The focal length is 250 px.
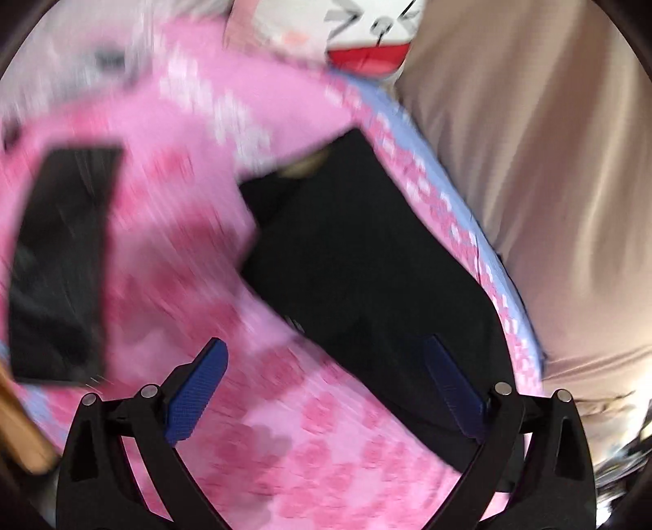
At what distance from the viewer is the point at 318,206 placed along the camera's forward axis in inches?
8.54

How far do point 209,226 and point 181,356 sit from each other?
0.084 meters

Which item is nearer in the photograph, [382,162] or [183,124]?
[183,124]

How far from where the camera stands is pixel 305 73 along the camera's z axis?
1.022 feet

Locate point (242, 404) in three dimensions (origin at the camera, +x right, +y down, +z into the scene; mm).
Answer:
(-48, 82, 127)

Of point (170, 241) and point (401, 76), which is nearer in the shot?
point (170, 241)

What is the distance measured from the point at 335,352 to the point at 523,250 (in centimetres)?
53.3

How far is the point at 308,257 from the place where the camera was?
0.192 metres

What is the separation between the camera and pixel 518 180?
1.218ft

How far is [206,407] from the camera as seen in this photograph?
0.115 meters

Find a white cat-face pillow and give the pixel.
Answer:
(367,29)

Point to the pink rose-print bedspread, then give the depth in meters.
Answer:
(195, 252), 0.141 meters

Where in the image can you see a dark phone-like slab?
(61, 265)

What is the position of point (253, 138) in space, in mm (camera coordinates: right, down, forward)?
(-65, -117, 202)

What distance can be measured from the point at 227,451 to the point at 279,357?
72 millimetres

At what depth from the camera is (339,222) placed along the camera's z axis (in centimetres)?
22.5

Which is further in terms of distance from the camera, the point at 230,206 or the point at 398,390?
the point at 398,390

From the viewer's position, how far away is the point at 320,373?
165mm

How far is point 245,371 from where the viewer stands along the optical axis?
135 millimetres

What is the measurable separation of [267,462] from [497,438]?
5.49 inches

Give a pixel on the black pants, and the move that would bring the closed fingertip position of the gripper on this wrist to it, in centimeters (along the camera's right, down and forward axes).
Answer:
(358, 260), offset (3.1, -3.9, 9.2)
